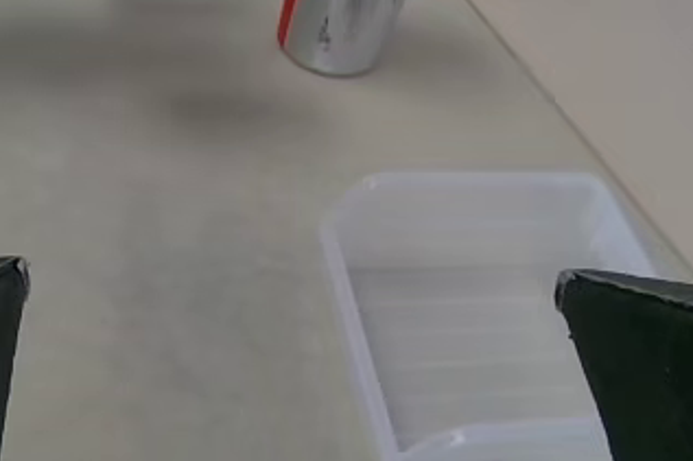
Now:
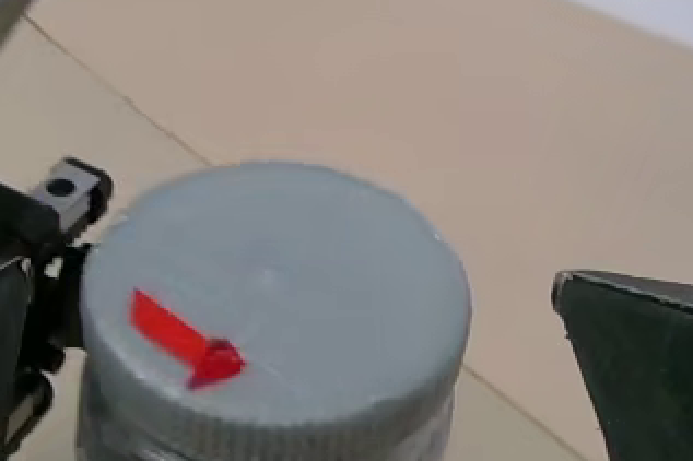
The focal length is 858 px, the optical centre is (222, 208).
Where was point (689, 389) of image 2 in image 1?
on the gripper
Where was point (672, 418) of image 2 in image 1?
on the gripper
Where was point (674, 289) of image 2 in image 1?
on the gripper
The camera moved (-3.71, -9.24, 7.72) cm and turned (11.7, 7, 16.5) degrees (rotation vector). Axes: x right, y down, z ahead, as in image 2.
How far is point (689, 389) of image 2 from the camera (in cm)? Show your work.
Match in image 1: it moves with the camera, so can't triangulate
Depth by eye ~ 7.6 cm
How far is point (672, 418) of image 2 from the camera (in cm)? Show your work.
Match in image 1: it moves with the camera, so can't triangulate
Depth by eye ~ 7.9 cm
